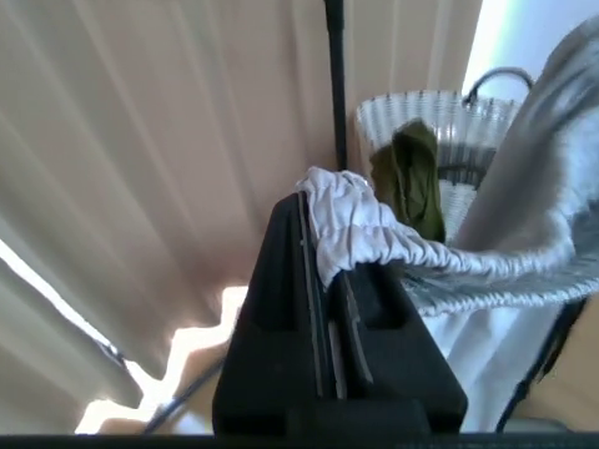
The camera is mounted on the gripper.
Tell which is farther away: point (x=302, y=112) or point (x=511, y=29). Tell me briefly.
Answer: Of point (x=302, y=112) and point (x=511, y=29), the one sitting further away is point (x=511, y=29).
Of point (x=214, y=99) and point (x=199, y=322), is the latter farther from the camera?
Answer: yes
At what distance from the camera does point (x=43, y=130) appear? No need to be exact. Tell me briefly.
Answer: Looking through the camera, point (x=43, y=130) is about 0.57 meters away.
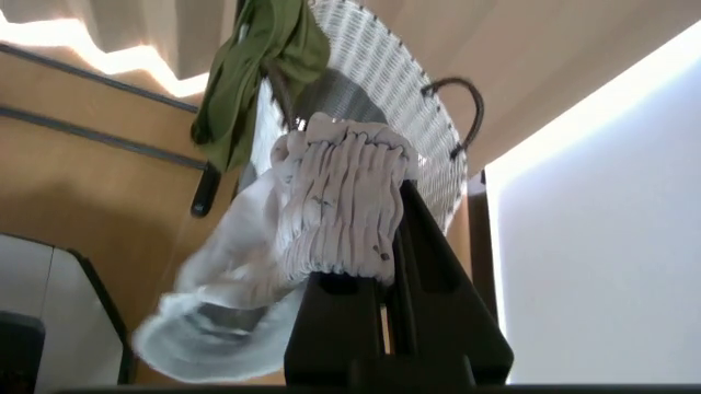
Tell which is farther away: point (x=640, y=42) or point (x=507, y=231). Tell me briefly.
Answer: Of point (x=640, y=42) and point (x=507, y=231), the one sitting further away is point (x=507, y=231).
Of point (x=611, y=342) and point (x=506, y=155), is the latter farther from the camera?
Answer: yes
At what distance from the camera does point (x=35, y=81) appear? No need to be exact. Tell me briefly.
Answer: Looking through the camera, point (x=35, y=81) is about 0.77 meters away.
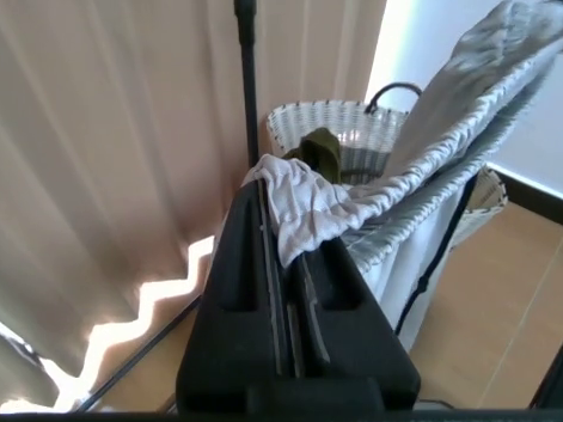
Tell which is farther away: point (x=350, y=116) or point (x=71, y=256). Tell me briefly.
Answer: Of point (x=350, y=116) and point (x=71, y=256), the one sitting further away is point (x=350, y=116).
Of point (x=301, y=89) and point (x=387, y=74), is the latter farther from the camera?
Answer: yes
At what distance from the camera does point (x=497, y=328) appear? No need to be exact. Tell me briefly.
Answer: Looking through the camera, point (x=497, y=328) is about 1.16 meters away.
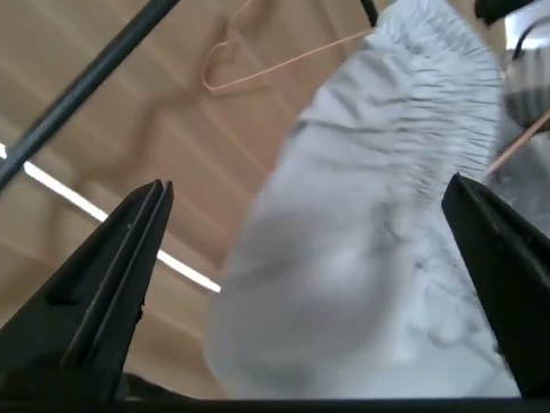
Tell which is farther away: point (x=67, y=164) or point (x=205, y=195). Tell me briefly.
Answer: Of point (x=67, y=164) and point (x=205, y=195), the one sitting further away is point (x=205, y=195).
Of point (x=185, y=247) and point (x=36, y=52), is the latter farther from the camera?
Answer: no
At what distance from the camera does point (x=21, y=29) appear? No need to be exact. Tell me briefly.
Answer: Looking through the camera, point (x=21, y=29) is about 0.49 meters away.
